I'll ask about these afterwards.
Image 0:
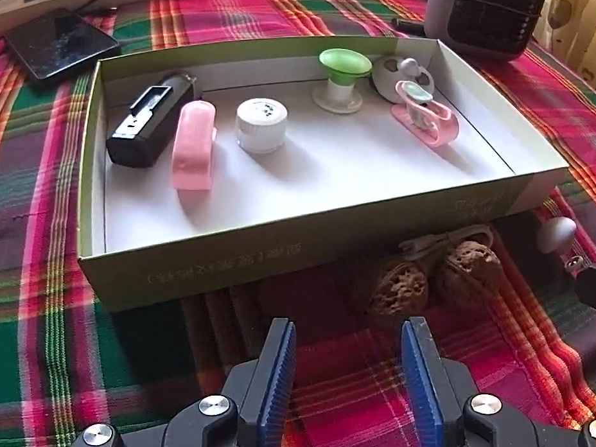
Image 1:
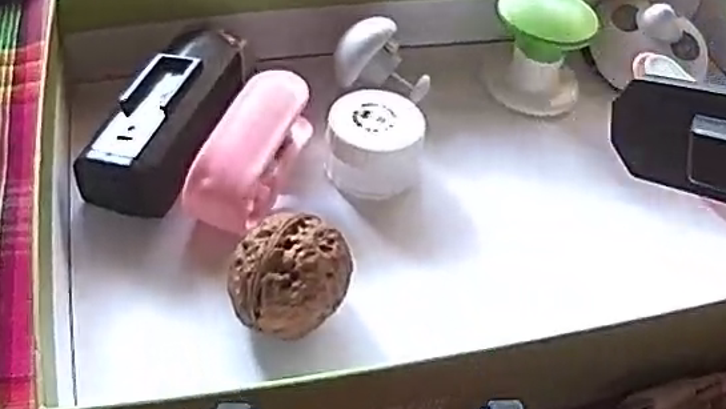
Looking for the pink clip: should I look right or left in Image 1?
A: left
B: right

A

